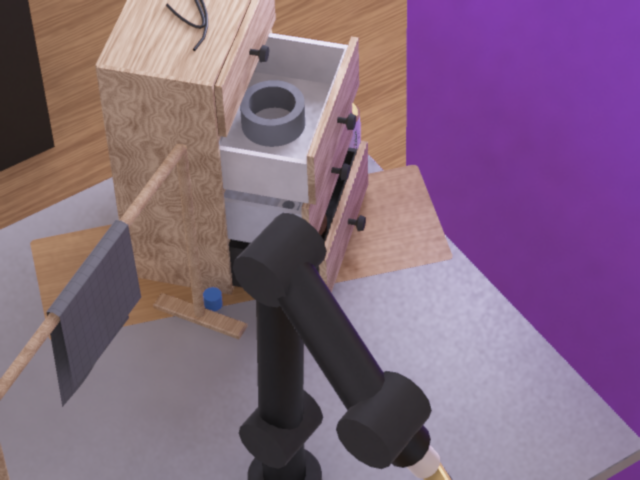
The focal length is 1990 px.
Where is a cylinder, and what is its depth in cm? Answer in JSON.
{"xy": [212, 299], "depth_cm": 326.5}
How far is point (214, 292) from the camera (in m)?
3.275
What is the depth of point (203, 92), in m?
2.966
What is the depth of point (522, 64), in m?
3.394
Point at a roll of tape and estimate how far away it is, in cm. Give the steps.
Location: (273, 127)
Opposite edges: (241, 114), (304, 112)
Apparent size = √((304 - 241)² + (114 - 112)²) = 63 px
Physical size ≈ 10.0 cm
Depth = focal length · physical size / apparent size = 1990 · 10.0 / 63 = 315.9 cm
